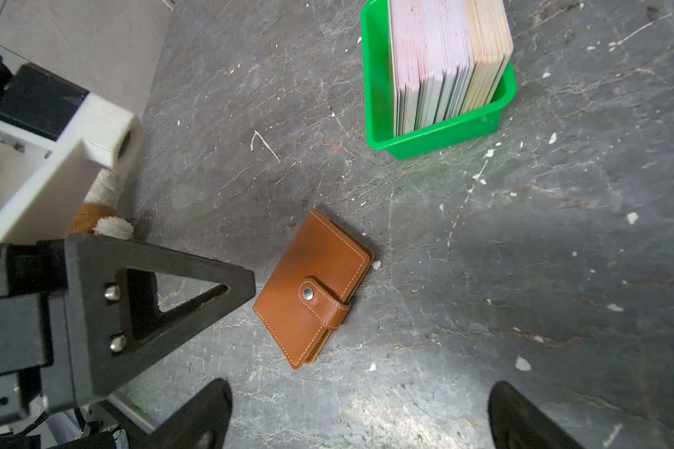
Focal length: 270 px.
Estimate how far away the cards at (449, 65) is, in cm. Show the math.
Real size ≈ 6.9 cm
Edges: (392, 68), (507, 62)
Size in the image = sqrt((507 - 392)^2 + (68 - 62)^2) = 115 px
Depth = focal length * real size / size in the image = 270 * 6.9 / 115 = 16.2 cm
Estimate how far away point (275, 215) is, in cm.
28.3
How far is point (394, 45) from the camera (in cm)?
18.2
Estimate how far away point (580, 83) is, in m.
0.173
